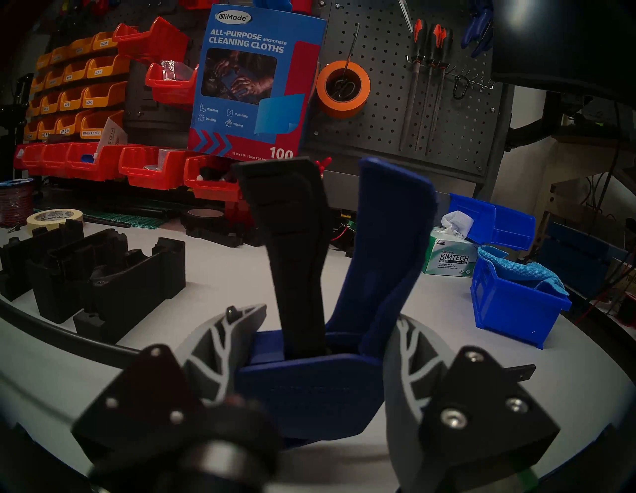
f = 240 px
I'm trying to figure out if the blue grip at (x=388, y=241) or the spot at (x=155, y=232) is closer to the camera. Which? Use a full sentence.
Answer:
Of the spot at (x=155, y=232) and the blue grip at (x=388, y=241), the one nearer the lens is the blue grip at (x=388, y=241).
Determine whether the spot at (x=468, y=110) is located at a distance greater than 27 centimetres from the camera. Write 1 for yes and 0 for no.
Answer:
1
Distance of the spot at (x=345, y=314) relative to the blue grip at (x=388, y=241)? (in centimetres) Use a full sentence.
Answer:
A straight line from the blue grip at (x=388, y=241) to the spot at (x=345, y=314) would be 3.6 centimetres long.
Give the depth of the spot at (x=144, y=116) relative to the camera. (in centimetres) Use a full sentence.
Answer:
Along the camera's viewing axis, the spot at (x=144, y=116) is 54.3 centimetres out.
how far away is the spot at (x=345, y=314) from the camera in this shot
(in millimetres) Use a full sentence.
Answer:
The estimated depth of the spot at (x=345, y=314) from the camera is 101 millimetres.
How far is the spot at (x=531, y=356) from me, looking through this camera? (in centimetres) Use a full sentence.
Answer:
The camera is separated from the spot at (x=531, y=356) by 24.9 centimetres.
